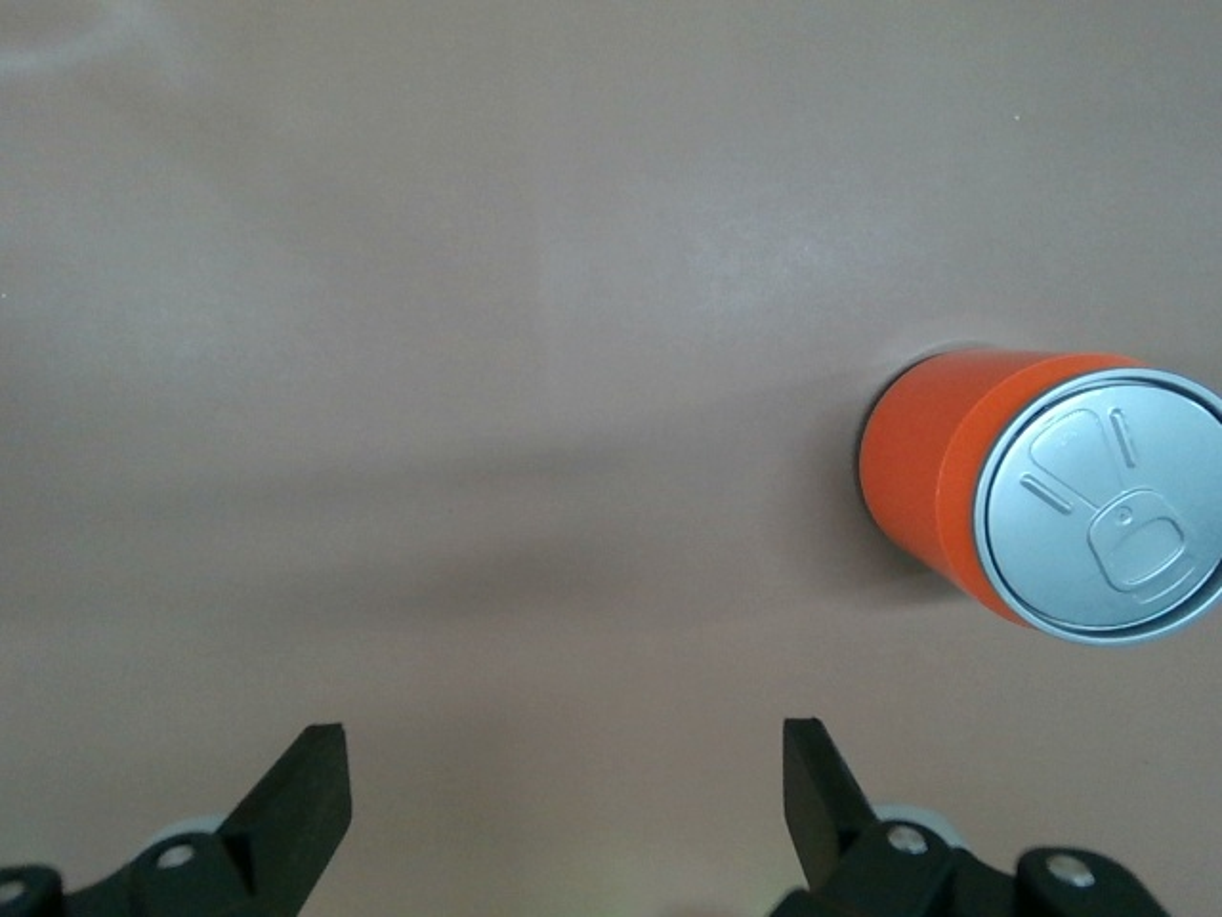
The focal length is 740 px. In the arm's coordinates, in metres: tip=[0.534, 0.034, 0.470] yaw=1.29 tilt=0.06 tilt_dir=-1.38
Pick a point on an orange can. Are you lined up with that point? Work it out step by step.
Orange can: at (1041, 501)
Spot straight below the gripper: (629, 450)
Offset right in the picture ≈ 0.244 m
Offset up in the picture ≈ -0.004 m
Picture right, in the arm's axes = (cos(yaw), sin(yaw)) = (cos(1.29), sin(1.29)) = (0.277, 0.961)
Picture up, in the arm's axes = (-sin(yaw), cos(yaw)) = (-0.961, 0.277)
Move = offset right × picture right + offset up × picture up = 0.244 × (0.277, 0.961) + (-0.004) × (-0.961, 0.277) = (0.071, 0.233) m
Target = tip + move = (0.534, 0.034) + (0.071, 0.233) = (0.605, 0.267) m
Length of the move = √(0.071² + 0.233²) = 0.244 m
Lined up (within 0.02 m)? 0.244 ≥ 0.02, so no
